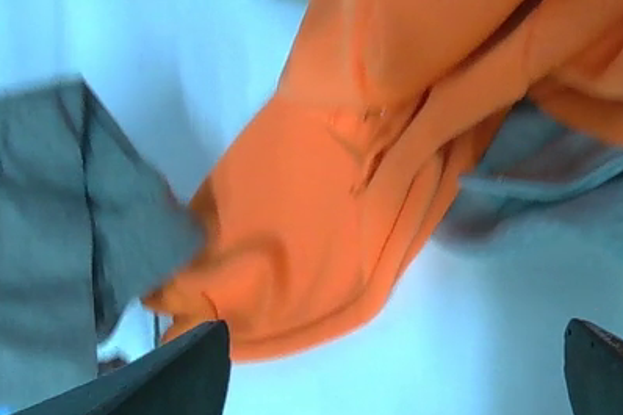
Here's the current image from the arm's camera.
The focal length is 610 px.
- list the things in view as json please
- ["orange fabric", "grey fabric on the left", "grey-blue fabric on the right", "pale surface", "dark gripper fingers"]
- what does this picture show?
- a close, slightly blurry view of a crumpled orange cloth lying on a pale surface with grey-blue fabric on either side of it.
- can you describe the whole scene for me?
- a bright orange piece of fabric, creased and folded, runs from the top right down toward the lower left over a pale bluish-white surface. there's grey fabric on the left and more grey-blue fabric on the right. dark gripper fingers poke in at the bottom left and the right edge.
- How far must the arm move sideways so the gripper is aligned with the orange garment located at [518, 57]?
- 4.9 cm to the right.
